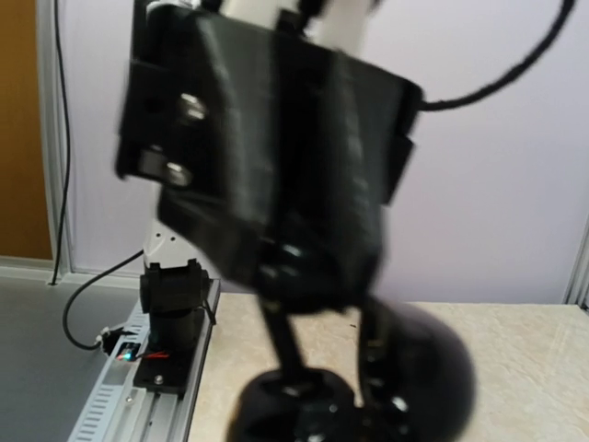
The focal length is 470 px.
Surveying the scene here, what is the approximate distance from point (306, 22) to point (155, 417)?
50.6 centimetres

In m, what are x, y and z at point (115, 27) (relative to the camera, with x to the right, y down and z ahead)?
(-0.282, -0.314, 0.701)

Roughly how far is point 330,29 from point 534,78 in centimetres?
75.3

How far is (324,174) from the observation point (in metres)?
0.135

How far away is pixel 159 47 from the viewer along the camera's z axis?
0.139 metres

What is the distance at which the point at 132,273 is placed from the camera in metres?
0.838

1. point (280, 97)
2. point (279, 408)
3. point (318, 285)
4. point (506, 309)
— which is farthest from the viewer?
point (506, 309)

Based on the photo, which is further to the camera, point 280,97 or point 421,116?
point 421,116

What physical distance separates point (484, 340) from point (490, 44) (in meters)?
0.493

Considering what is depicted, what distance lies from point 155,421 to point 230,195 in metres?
0.512

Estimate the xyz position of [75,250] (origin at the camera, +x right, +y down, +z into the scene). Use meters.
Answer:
(-0.402, 0.054, 0.835)

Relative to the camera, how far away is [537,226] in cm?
84.9

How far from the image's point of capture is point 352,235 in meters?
0.090

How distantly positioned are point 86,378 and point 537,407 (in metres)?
0.608

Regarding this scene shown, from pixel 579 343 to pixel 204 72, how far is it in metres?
0.841

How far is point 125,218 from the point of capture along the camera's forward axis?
819 millimetres

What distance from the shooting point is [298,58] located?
0.136 m

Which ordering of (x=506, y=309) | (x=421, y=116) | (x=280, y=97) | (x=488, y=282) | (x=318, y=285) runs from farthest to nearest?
(x=488, y=282) → (x=506, y=309) → (x=421, y=116) → (x=280, y=97) → (x=318, y=285)

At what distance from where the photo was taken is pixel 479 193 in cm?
82.0

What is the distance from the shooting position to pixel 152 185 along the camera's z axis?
31.50 inches

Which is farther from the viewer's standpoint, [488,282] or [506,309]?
[488,282]

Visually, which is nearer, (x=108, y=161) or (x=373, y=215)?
(x=373, y=215)

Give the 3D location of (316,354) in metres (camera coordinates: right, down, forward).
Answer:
(0.038, 0.194, 0.668)
